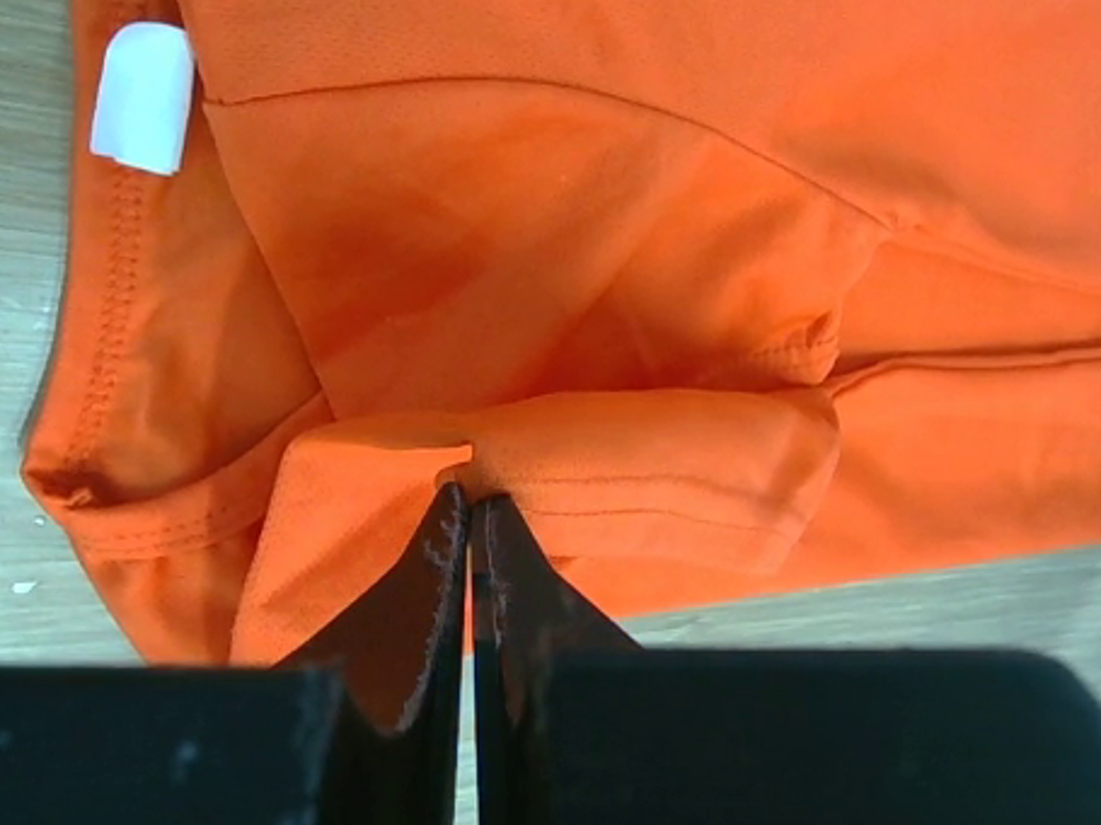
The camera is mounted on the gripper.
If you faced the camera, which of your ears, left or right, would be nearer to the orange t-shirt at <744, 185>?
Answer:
left
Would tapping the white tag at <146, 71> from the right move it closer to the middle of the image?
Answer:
no
